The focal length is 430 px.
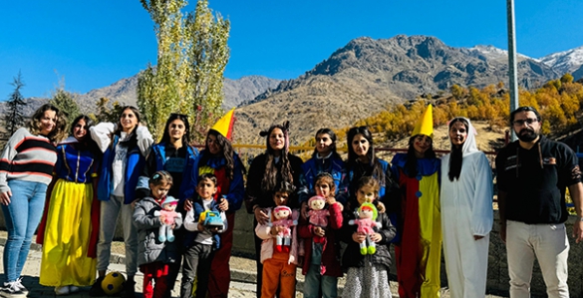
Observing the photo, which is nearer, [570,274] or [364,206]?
[364,206]

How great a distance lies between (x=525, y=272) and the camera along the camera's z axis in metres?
3.97

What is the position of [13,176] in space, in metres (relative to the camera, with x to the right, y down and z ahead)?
(-3.01, 0.30, 4.62)

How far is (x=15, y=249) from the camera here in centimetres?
462

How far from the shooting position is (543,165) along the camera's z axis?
392 cm

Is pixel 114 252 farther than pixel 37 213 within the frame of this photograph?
Yes

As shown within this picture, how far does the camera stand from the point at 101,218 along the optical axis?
487 cm

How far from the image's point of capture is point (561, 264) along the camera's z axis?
3824mm

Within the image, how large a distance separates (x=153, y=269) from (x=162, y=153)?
1249 millimetres

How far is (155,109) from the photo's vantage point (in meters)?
16.4

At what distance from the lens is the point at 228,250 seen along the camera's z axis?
469 cm

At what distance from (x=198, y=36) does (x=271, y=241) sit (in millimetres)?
16426

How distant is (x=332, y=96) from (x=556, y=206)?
73.0 m

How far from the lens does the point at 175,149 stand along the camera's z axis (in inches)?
193

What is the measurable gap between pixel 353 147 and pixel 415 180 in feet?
2.42

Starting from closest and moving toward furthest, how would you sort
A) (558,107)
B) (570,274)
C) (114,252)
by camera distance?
(570,274)
(114,252)
(558,107)

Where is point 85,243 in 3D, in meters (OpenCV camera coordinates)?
(-2.36, 1.08, 4.91)

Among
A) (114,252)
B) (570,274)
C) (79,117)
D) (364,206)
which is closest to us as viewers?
(364,206)

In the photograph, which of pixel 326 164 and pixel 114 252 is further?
pixel 114 252

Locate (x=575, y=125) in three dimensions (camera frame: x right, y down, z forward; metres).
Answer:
(13.86, -1.17, 20.94)

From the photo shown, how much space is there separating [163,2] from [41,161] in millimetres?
13816

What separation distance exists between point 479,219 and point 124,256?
5.56m

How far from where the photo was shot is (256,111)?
244 feet
